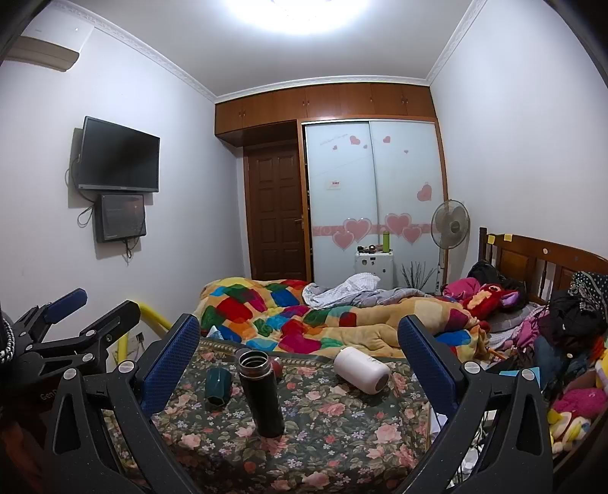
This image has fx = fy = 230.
**At which pixel can you see the teal cup, and how far away, in mm?**
(218, 383), 491 mm

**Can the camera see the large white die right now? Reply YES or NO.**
NO.

**Give a pixel on a white cup, and its distance along the optical axis in mm.**
(361, 369), 487 mm

**How far does the camera sit from the spot at pixel (484, 142)? [mm] A rough figure will do.**
1210 mm.

